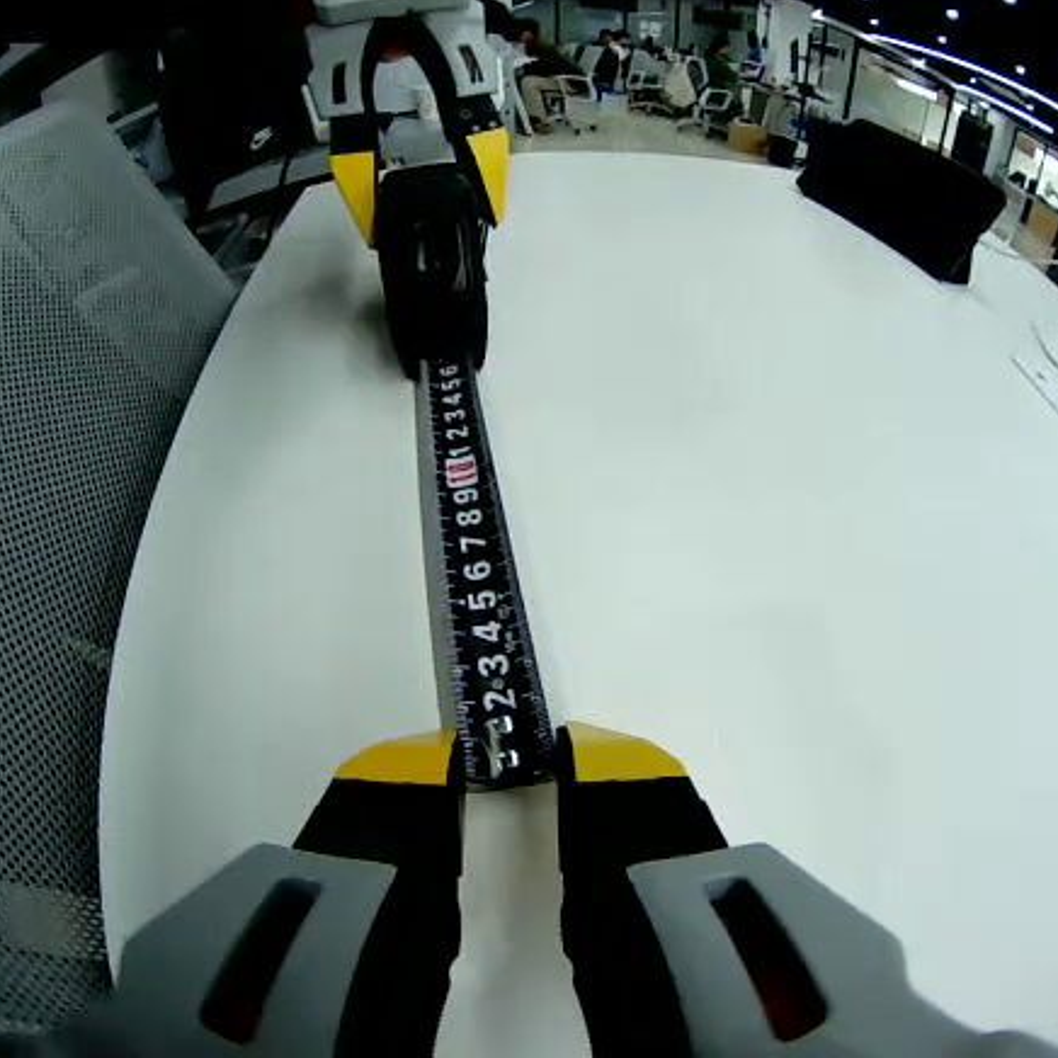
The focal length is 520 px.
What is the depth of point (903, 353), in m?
0.236
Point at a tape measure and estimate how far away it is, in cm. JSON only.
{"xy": [493, 675], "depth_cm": 12.9}
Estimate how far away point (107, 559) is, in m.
0.186
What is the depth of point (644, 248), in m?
0.312
